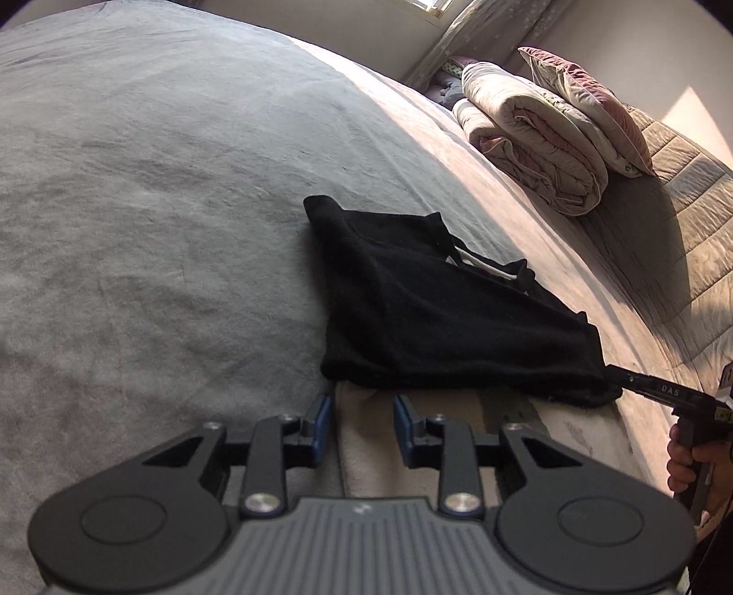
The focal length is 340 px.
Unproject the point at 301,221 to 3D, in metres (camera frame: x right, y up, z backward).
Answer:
(-0.044, 0.074, -0.243)

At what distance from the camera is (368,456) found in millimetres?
156

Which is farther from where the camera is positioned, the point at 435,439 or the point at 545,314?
the point at 545,314

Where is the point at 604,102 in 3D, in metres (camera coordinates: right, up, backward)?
(0.728, 0.655, -0.665)

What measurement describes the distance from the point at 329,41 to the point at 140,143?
2.21 meters

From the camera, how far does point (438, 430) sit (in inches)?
4.05

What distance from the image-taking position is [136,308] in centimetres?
13.8

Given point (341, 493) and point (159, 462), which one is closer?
point (159, 462)

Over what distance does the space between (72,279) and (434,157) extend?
0.58 m

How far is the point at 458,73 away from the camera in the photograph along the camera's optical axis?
5.043 ft

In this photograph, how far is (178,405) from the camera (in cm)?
12.5

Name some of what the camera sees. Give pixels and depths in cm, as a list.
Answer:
- folded black garment (440, 316): 22.7 cm

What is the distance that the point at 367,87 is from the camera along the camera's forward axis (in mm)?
718

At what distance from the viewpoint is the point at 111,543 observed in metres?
0.04

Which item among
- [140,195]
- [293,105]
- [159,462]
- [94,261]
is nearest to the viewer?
[159,462]

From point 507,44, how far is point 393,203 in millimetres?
2349

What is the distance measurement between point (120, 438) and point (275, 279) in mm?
124

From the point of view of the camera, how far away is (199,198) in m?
0.20
